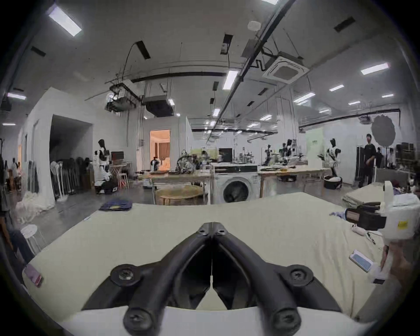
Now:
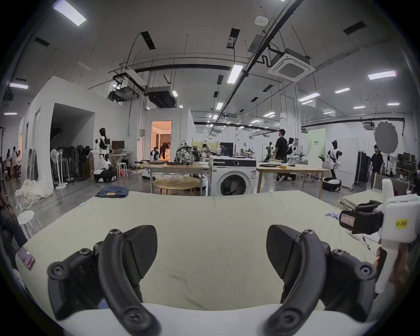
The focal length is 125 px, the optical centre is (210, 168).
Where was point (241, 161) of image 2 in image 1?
[242, 167]
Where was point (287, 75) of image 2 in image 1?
[282, 78]
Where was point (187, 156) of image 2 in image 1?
[188, 165]
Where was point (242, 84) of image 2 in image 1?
[238, 89]
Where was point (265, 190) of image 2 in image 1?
[267, 193]
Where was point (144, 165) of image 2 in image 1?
[145, 176]
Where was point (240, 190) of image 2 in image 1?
[243, 195]
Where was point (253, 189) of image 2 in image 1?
[256, 193]
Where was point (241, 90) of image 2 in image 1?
[237, 95]
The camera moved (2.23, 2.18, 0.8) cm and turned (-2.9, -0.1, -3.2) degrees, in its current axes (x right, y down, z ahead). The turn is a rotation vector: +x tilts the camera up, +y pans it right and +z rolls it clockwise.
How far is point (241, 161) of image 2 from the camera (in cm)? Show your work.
Same point in image 1: (242, 167)
Lens distortion: small
With the camera's turn undone = (242, 167) rotated by (2.9, 0.1, 3.2) degrees = (242, 162)
Shift in x = 242 - 241 = 1 px, too small to triangulate
Depth ~ 153.6 cm
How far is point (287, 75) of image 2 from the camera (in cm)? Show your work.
Same point in image 1: (282, 78)
Lens distortion: too large to triangulate
Depth ~ 244.0 cm
